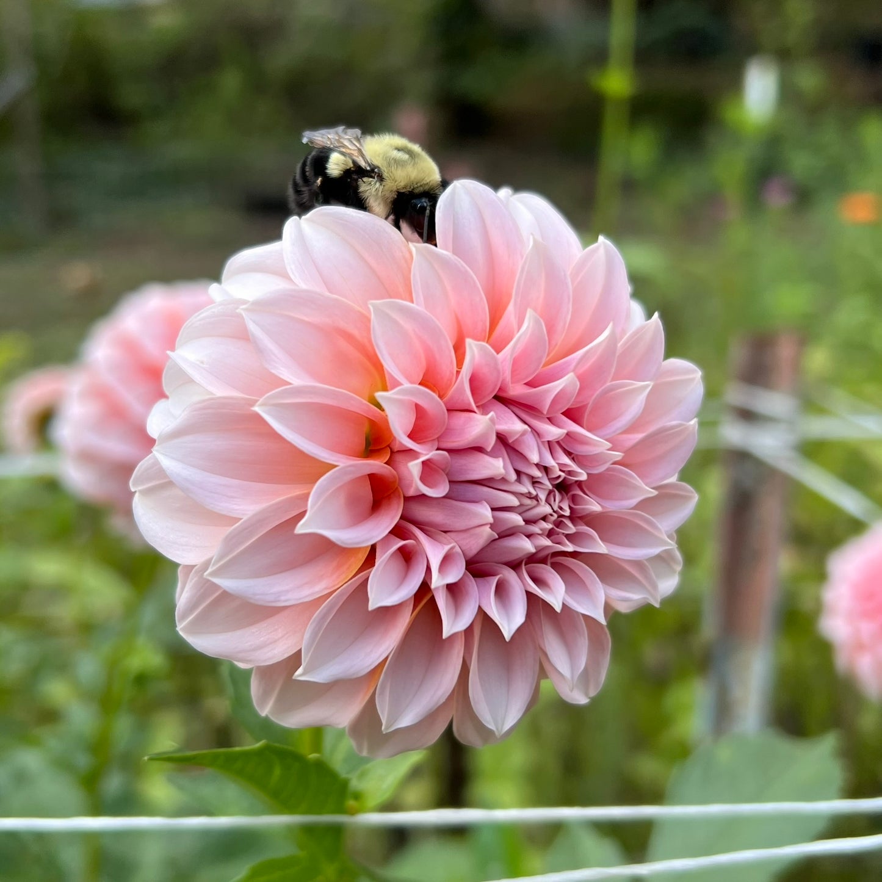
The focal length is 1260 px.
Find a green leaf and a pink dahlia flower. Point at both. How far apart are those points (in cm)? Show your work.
Green leaf: pixel (281, 785), depth ≈ 19.6 cm
Pink dahlia flower: pixel (419, 469), depth ≈ 18.4 cm
Gap across the image ≈ 5.4 cm
Depth gap = 19.6 - 18.4 = 1.2 cm
Total distance = √(gap across the image² + depth gap²) = √(5.4² + 1.2²) = 5.5 cm
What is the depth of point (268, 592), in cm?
17.5
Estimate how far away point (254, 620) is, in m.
0.181
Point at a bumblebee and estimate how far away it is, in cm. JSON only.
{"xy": [370, 177], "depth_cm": 21.7}
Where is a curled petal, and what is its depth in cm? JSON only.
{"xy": [350, 634], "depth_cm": 17.9}
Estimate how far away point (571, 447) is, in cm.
19.2
